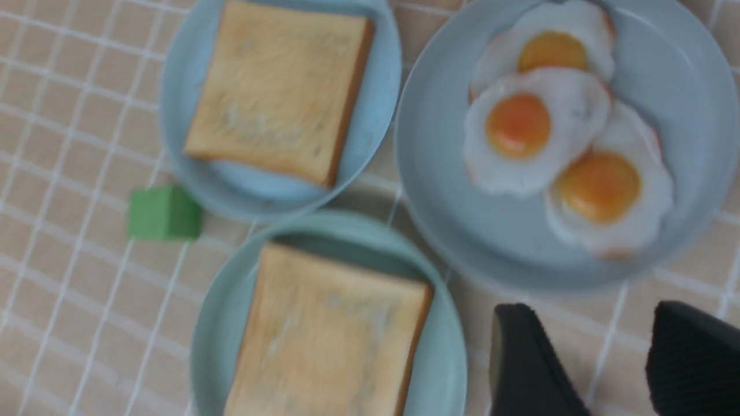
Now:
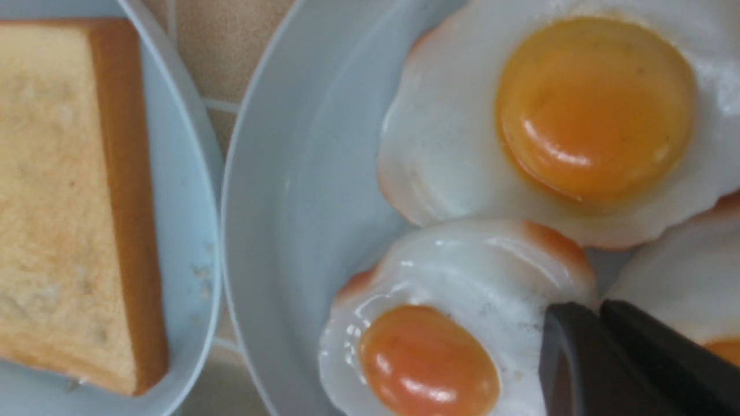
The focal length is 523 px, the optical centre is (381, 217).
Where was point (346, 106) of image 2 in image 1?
[459, 60]
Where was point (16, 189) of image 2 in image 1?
[302, 80]
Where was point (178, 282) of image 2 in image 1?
[357, 138]
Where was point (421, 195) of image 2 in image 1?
[484, 94]
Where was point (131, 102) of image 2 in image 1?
[367, 52]
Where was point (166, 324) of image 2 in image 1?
[343, 160]
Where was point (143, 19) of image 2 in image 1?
[387, 19]
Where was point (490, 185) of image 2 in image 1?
[513, 89]
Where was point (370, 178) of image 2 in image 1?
[463, 92]
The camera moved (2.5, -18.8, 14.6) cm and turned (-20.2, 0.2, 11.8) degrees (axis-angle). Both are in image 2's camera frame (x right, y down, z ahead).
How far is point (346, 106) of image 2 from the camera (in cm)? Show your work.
Match in image 1: (459, 60)
Lens distortion: small
Without the rotation = (459, 60) rotated by (20.2, -0.2, -11.8) degrees = (411, -191)
Parallax in y = -191 - 106 = -297 px
Pixels from centre = -191 - 217 = -408 px
Depth = (focal length * move down - pixels from centre * move ahead) / parallax = (523 * (-18.8) - (-408) * 14.6) / (-297) = (-9832.4 - (-5956.8)) / (-297) = -3875.6 / (-297) = 13.0 cm
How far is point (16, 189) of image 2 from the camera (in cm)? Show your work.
Match in image 1: (302, 80)
Lens distortion: small
Without the rotation = (302, 80) rotated by (20.2, -0.2, -11.8) degrees = (234, -122)
Parallax in y = -122 - 189 = -311 px
Pixels from centre = -122 - 217 = -339 px
Depth = (focal length * move down - pixels from centre * move ahead) / parallax = (523 * (-18.8) - (-339) * 14.6) / (-311) = (-9832.4 - (-4949.4)) / (-311) = -4883 / (-311) = 15.7 cm
